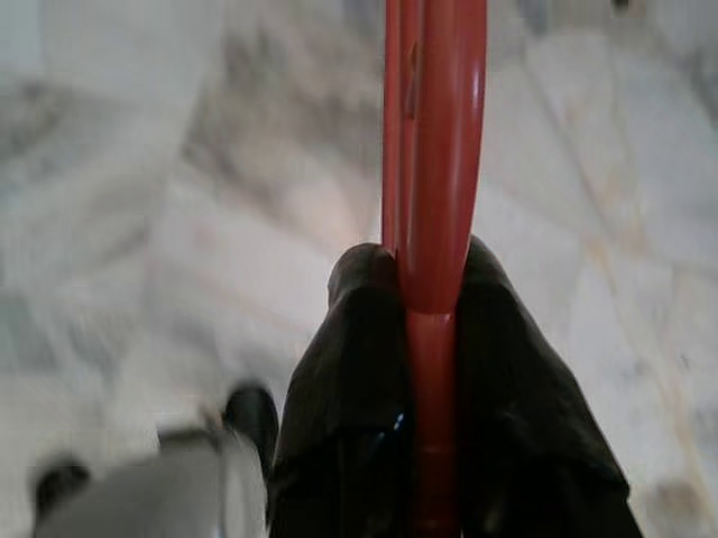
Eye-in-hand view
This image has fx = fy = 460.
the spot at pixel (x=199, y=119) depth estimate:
683 millimeters
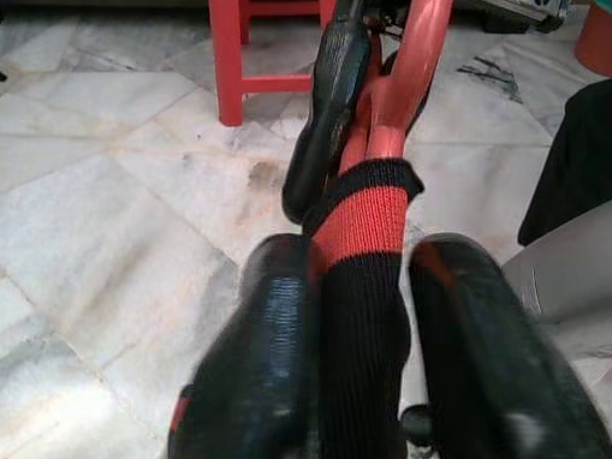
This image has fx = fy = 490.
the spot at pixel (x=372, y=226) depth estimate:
95 millimeters
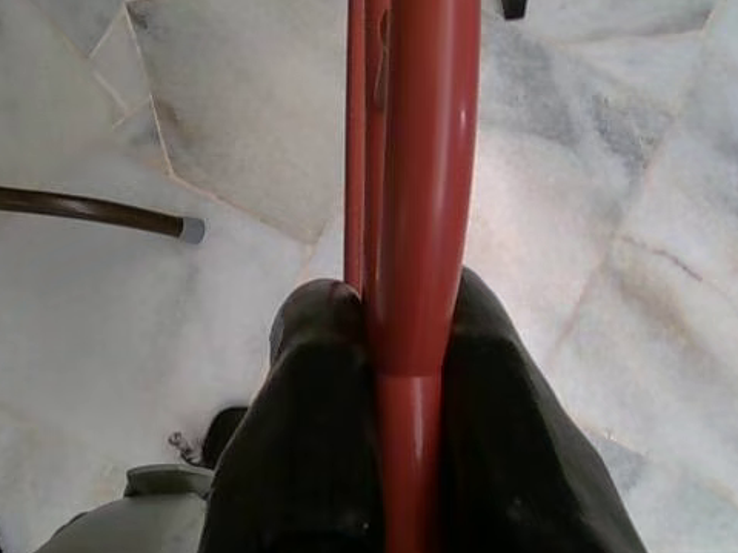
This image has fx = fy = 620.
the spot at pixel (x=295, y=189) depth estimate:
653 millimeters
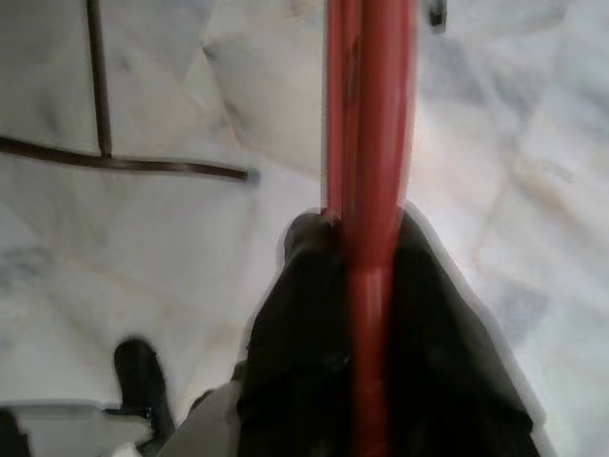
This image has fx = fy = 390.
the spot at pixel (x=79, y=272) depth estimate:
643 millimeters
